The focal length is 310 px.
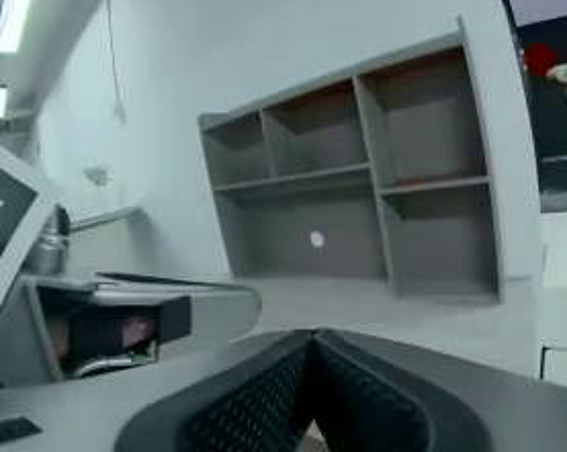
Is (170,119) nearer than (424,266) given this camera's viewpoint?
No

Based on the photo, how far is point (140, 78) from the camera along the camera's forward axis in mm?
1414

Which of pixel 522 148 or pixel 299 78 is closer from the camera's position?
pixel 522 148

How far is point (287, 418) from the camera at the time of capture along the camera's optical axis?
0.10m

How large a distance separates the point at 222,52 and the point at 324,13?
1.456 ft

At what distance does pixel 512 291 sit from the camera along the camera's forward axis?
1.974 ft

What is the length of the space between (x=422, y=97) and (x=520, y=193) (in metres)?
0.33

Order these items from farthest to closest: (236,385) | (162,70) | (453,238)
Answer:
1. (162,70)
2. (453,238)
3. (236,385)

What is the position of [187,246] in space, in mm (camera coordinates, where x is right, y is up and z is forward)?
(-467, -105, 1508)

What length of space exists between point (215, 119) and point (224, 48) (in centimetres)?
28.2

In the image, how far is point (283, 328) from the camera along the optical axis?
75.2 centimetres

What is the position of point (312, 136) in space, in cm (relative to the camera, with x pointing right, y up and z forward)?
(8.4, 27.0, 89.7)

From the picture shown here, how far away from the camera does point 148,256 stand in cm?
183.7

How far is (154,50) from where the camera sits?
50.23 inches

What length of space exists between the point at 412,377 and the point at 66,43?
10.234 feet

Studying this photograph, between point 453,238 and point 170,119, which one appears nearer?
point 453,238

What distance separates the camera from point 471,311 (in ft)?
1.94

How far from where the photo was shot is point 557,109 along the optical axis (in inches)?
127.54

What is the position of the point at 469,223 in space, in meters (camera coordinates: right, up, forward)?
(0.457, -0.007, 0.684)

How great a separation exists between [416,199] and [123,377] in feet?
2.57

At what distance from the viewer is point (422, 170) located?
71.8cm

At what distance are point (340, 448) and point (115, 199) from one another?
2.15m

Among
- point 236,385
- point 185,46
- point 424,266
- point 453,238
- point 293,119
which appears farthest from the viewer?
point 185,46
